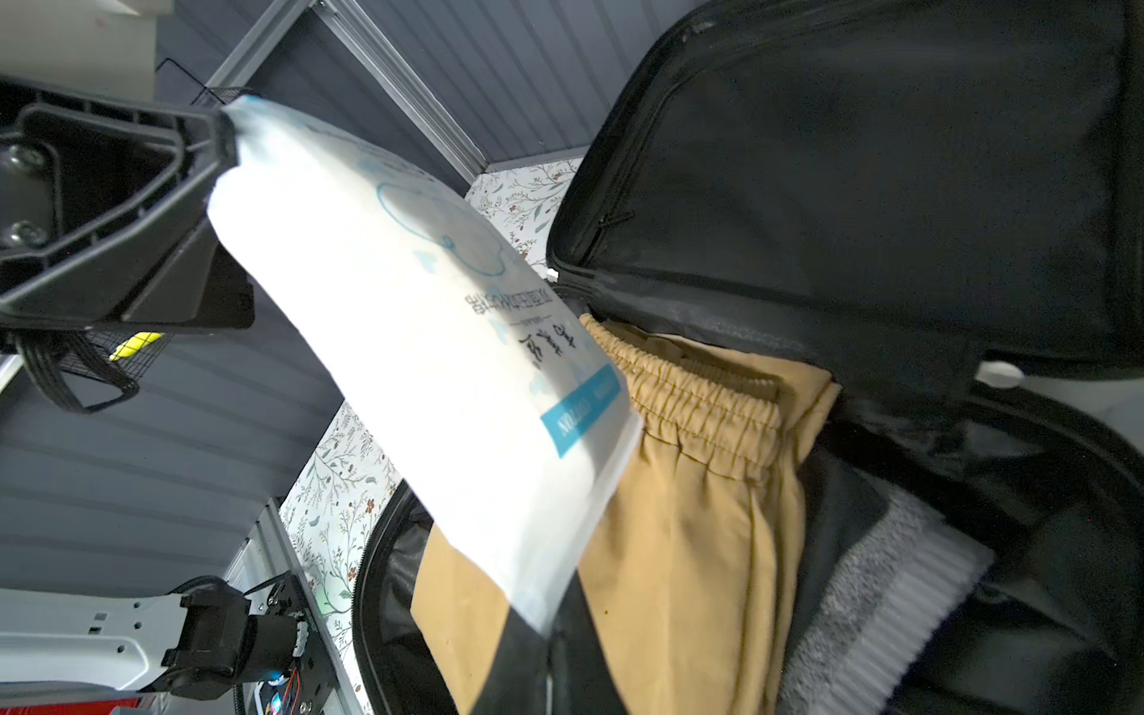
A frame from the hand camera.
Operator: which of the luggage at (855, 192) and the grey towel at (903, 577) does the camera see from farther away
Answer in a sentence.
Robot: Out of the luggage at (855, 192) and the grey towel at (903, 577), the one further from the camera is the luggage.
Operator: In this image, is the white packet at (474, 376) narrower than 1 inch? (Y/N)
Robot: N
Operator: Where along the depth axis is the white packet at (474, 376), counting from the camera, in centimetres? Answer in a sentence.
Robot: The white packet at (474, 376) sits 8.8 centimetres from the camera.
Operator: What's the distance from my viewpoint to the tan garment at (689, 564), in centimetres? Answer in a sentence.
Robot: The tan garment at (689, 564) lies at roughly 19.3 centimetres from the camera.
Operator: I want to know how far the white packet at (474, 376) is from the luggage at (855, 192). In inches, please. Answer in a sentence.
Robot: The distance from the white packet at (474, 376) to the luggage at (855, 192) is 11.5 inches.
